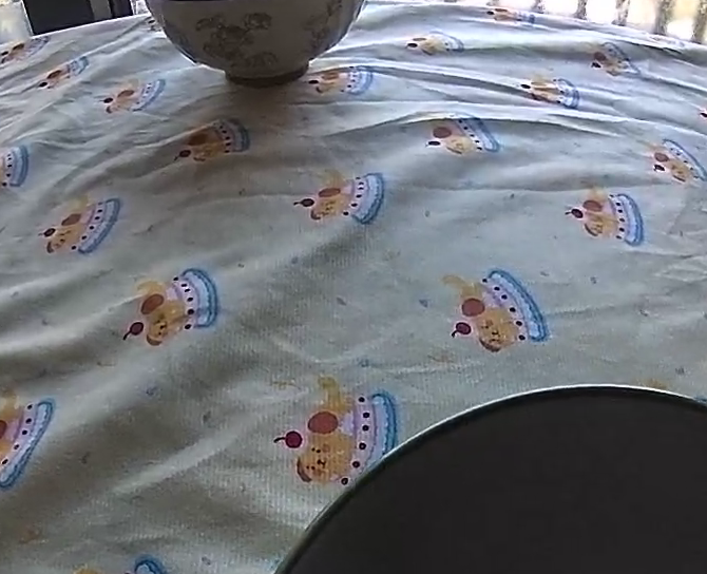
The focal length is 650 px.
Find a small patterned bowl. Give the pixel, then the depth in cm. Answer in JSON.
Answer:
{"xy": [253, 4], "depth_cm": 28.1}

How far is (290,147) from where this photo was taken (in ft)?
0.99

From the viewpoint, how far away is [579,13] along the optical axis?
1.94 metres

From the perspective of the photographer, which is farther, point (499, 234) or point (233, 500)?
point (499, 234)

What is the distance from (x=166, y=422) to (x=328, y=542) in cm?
12.3

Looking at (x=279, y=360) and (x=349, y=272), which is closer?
(x=279, y=360)

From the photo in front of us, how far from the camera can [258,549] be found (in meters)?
0.17

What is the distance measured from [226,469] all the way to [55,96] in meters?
0.28

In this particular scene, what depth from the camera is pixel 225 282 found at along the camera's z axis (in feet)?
0.78

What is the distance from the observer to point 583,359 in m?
0.22

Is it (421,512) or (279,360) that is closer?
(421,512)

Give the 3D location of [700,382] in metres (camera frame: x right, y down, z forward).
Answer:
(0.128, 0.027, 0.216)

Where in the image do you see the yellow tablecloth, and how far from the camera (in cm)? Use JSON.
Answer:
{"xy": [222, 279], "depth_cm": 24.0}

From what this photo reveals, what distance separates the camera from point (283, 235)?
0.846 ft

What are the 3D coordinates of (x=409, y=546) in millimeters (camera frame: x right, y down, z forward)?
(9, 41, 98)

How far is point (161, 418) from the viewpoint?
198 mm

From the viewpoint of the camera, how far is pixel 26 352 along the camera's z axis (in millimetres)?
221

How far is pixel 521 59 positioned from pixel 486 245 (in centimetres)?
18.3

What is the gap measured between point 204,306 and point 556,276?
0.13m
